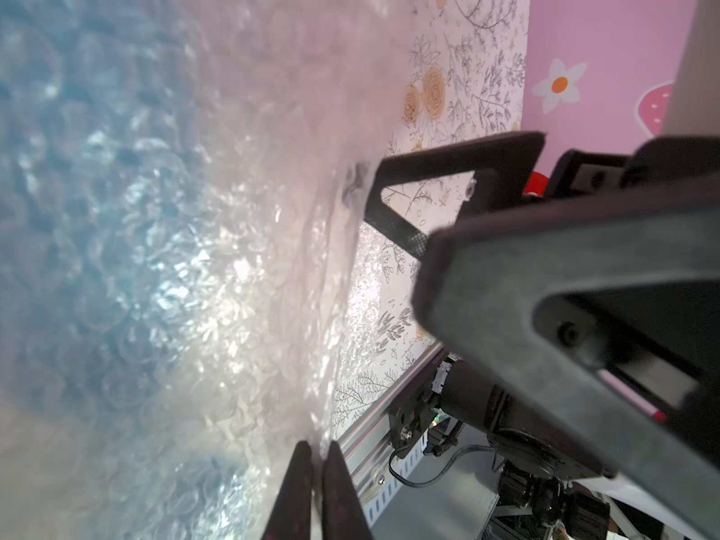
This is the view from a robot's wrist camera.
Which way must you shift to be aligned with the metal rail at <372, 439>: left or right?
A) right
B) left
A) right
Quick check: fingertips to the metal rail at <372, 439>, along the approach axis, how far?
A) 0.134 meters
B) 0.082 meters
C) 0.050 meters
A) 0.134 meters
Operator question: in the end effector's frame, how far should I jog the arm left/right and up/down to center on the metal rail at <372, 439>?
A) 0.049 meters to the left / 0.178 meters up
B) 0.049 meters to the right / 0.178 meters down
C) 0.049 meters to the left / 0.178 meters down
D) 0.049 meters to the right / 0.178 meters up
B) 0.049 meters to the right / 0.178 meters down
